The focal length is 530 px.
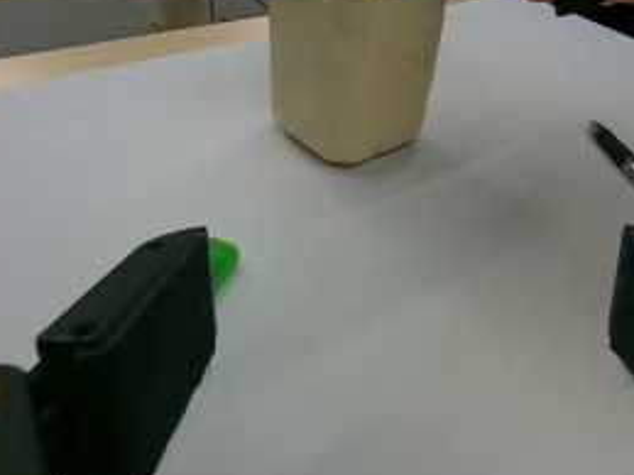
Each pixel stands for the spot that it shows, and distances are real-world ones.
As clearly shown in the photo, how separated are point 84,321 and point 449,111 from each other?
0.373 meters

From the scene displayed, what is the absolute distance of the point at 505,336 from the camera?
0.244 metres

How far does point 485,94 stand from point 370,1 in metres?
0.202

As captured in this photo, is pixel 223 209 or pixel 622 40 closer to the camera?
pixel 223 209

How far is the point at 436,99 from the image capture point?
0.413 metres

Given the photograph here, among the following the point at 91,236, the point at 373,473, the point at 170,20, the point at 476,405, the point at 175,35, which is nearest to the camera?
the point at 373,473

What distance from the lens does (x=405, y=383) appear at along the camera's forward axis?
225 millimetres

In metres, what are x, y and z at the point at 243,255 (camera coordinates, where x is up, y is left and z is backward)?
(-0.009, 0.037, -0.278)

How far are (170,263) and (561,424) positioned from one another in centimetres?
19.2

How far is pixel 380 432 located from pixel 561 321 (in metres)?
0.109

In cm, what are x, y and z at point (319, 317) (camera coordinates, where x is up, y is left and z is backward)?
(-3.7, -0.2, -25.0)

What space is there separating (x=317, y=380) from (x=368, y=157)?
0.517 ft

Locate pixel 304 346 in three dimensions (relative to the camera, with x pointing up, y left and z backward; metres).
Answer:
(-0.048, 0.005, -0.238)

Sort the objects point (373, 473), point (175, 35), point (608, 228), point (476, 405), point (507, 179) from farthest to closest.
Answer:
point (175, 35) > point (507, 179) > point (608, 228) > point (476, 405) > point (373, 473)

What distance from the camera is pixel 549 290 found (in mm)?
266

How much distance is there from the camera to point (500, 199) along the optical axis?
0.322 m

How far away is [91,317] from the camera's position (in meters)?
0.070

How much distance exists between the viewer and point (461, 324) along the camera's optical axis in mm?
249

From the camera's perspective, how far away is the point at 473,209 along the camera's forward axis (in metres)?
0.313

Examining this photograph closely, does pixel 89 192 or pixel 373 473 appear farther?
pixel 89 192

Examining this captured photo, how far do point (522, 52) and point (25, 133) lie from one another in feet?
1.400

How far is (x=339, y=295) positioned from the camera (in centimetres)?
26.0

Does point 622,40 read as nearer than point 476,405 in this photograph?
No
